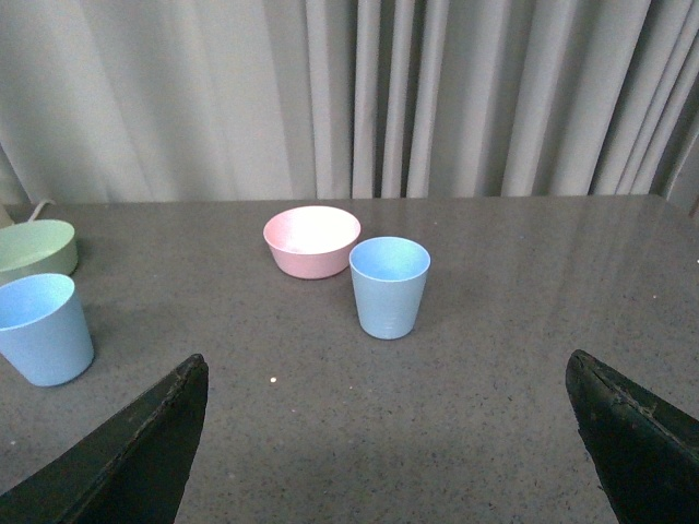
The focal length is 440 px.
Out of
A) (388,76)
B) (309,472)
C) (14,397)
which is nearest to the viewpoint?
(309,472)

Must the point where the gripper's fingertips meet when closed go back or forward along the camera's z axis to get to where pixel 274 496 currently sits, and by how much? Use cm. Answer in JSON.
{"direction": "forward", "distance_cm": 20.5}

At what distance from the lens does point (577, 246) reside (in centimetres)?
58.8

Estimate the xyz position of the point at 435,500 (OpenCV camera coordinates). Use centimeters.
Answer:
(6.0, 16.3, 30.2)

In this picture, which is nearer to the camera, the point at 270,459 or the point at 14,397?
the point at 270,459

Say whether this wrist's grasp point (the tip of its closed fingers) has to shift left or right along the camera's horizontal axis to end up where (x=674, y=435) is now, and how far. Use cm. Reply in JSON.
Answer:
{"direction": "right", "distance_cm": 4.5}

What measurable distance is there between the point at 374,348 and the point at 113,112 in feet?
1.782

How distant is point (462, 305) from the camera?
48.4 cm

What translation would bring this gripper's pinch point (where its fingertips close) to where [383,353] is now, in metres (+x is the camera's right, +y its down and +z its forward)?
(0.025, 0.061, 0.322)

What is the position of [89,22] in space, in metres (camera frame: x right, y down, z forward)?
(-0.349, -0.328, 0.576)

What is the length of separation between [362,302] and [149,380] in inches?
8.27

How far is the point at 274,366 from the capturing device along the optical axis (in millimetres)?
411

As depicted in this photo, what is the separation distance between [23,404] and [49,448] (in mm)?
64

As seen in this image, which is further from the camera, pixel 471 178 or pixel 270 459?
pixel 471 178

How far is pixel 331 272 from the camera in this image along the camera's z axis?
52.8cm

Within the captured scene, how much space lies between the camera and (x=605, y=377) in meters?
0.087

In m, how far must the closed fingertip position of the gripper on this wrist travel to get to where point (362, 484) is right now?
0.251

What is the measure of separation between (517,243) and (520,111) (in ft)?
0.692

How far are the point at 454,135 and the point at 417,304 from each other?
36.4cm

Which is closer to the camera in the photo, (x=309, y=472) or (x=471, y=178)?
(x=309, y=472)

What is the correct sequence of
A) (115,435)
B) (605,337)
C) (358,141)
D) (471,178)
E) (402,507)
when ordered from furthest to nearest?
(471,178)
(358,141)
(605,337)
(402,507)
(115,435)

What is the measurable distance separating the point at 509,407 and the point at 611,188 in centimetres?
50.6

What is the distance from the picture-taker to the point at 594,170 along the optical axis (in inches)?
27.32

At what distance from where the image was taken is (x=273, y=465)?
325 mm

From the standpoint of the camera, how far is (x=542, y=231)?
2.041 feet

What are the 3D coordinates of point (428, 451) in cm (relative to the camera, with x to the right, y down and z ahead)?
(6.1, 14.2, 33.3)

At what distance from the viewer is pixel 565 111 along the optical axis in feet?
2.137
